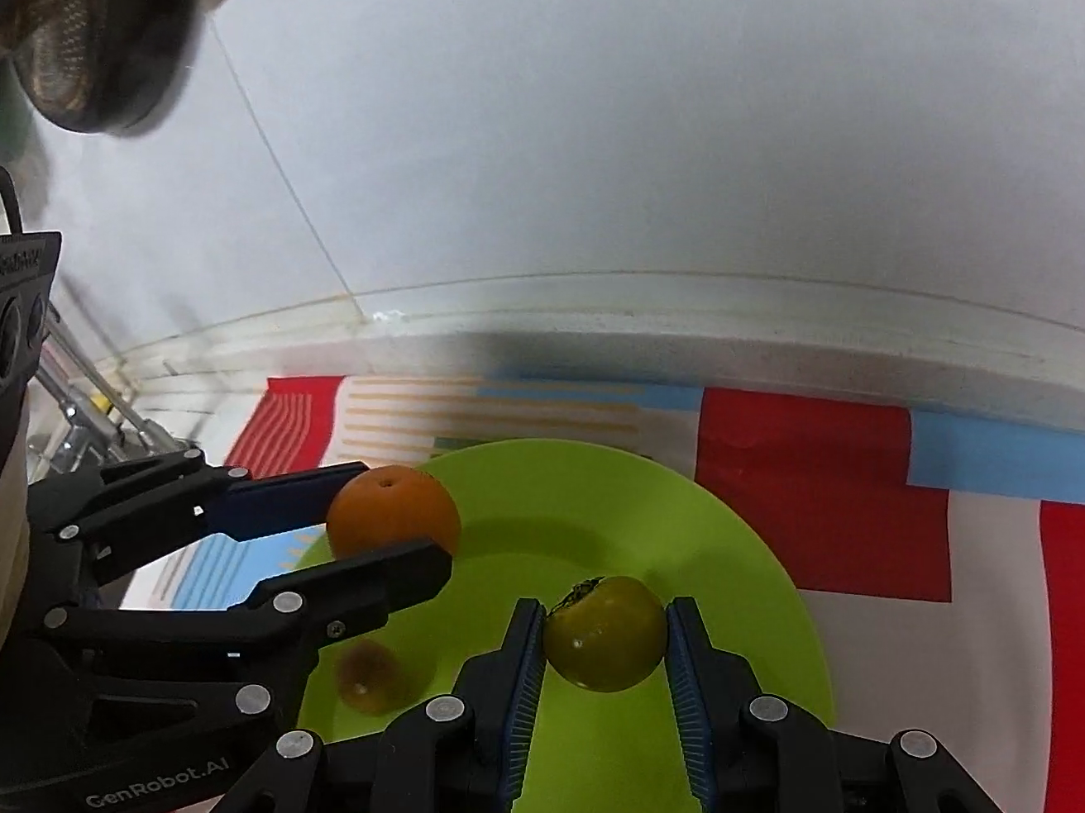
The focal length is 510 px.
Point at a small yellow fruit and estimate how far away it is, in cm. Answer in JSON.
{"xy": [604, 636], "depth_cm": 10.7}
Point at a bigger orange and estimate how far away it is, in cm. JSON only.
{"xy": [388, 506], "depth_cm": 13.1}
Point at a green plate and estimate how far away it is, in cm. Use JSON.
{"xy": [553, 513], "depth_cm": 18.7}
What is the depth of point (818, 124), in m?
0.118
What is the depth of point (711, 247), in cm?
17.1
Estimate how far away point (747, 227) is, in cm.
15.9
